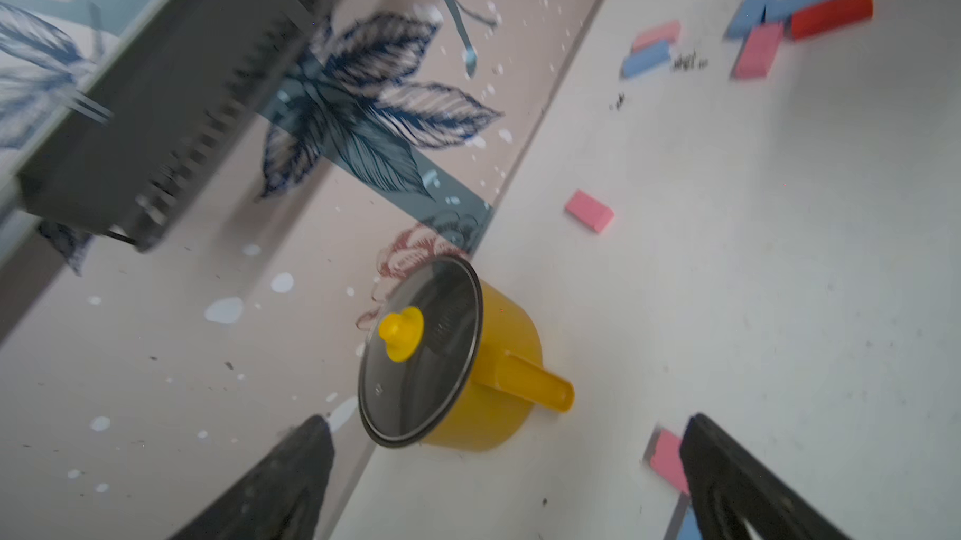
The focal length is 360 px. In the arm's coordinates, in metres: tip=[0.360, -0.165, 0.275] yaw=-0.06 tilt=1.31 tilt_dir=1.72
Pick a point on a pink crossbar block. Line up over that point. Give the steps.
Pink crossbar block: at (586, 209)
Spot straight below the gripper: (742, 524)
Error right in the image: about -0.044 m
Error up in the image: about 0.287 m
Image right, in the arm's axes = (cos(yaw), sin(yaw)) = (cos(-0.06), sin(-0.06)) = (0.998, -0.060)
Image up, in the arm's axes = (-sin(yaw), cos(yaw)) = (0.060, 0.998)
Move = error right * image right + error up * image up = -0.044 * (0.998, -0.060) + 0.287 * (0.060, 0.998) = (-0.027, 0.289) m
Target = tip + move = (0.360, -0.165) + (-0.027, 0.289) = (0.333, 0.124) m
Length of the move = sqrt((-0.027)^2 + 0.289^2) = 0.290 m
Lined up before the move (within 0.02 m)? 0.290 >= 0.02, so no
